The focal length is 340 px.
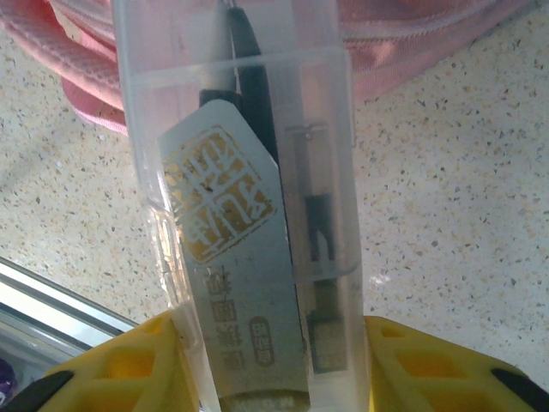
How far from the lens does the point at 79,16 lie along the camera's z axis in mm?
181

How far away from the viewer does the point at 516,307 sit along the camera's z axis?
198 millimetres

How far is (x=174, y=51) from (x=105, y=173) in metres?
0.190

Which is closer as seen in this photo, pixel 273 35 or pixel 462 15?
pixel 273 35

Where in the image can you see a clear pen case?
[249,215]

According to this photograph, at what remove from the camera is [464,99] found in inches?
6.79

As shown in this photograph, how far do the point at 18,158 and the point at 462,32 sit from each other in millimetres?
289

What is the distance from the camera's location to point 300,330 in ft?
0.230

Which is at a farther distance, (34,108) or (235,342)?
(34,108)

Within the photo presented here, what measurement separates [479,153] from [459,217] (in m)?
0.037

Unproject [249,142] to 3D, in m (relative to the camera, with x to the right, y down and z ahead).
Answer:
(-0.005, -0.012, 0.063)

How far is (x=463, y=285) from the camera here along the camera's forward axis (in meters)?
0.200

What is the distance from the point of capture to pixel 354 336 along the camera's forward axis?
0.076 m

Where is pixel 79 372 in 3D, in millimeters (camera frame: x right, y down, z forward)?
(-38, 31, 63)

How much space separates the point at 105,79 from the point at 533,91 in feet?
0.665

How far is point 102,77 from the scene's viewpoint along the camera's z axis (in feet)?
0.462

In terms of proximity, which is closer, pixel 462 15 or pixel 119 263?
pixel 462 15

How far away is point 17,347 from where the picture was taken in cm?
29.3
